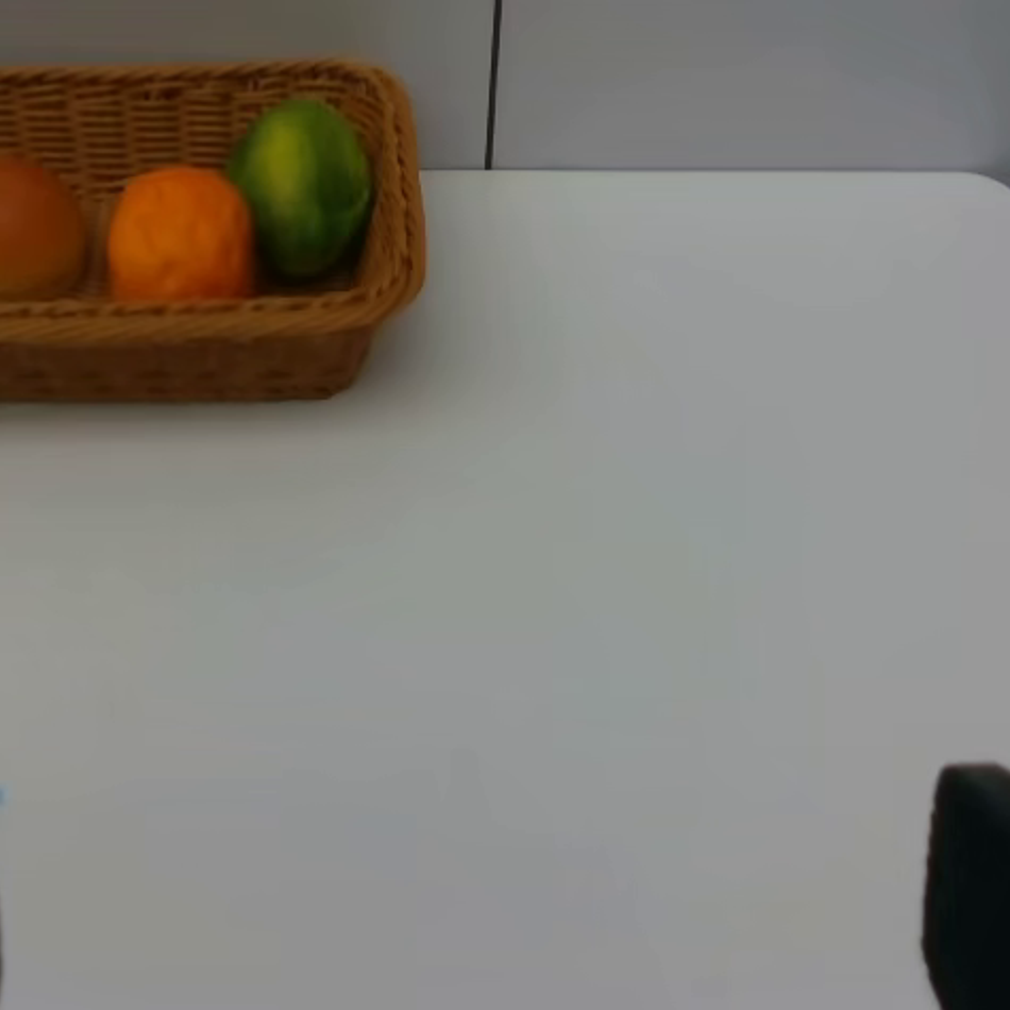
A gripper sweeps horizontally across the image from the left edge to the right edge. Which does it pass first, the red-orange round fruit seen at (3, 220) or the green fruit seen at (300, 166)? Answer in JSON.
=> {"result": "the red-orange round fruit"}
Suppose the camera were aimed squarely at the orange seen at (183, 220). Which way, left or right, should it pan to center the red-orange round fruit seen at (3, 220)? Answer in JSON.
=> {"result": "left"}
